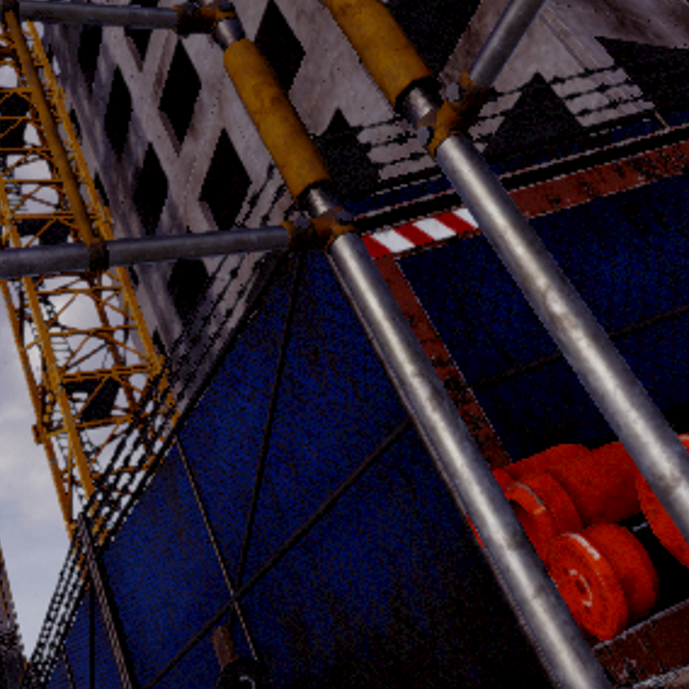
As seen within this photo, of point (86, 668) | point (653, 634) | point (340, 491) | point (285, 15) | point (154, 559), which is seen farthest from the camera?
point (285, 15)

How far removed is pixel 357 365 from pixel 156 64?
2391cm

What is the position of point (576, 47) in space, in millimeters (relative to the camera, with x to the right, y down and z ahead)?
(3511, -4501, 11709)

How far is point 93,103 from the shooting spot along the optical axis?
100.0 ft

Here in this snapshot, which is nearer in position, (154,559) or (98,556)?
(154,559)

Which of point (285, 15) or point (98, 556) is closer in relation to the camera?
point (98, 556)

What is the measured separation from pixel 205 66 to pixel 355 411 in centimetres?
2047

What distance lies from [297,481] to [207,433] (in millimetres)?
959

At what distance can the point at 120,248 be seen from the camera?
970mm

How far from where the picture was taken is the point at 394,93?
3.36 ft

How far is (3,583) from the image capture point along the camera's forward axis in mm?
26656

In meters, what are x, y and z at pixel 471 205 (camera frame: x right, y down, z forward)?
(0.16, -0.17, 0.95)

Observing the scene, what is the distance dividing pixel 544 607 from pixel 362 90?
1609 centimetres

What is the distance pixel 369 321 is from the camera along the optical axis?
1.06m

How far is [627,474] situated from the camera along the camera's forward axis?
7.12 ft

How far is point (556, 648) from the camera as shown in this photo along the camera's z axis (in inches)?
33.6

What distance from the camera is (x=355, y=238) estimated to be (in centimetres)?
112

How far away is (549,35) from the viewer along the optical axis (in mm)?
11904

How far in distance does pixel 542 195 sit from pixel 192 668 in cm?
374

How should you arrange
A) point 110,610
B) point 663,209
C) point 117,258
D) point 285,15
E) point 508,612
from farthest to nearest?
1. point 285,15
2. point 110,610
3. point 663,209
4. point 508,612
5. point 117,258

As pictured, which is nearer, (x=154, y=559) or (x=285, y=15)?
(x=154, y=559)

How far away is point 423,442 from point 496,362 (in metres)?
0.51

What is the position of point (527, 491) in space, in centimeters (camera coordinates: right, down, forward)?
(51, 41, 215)
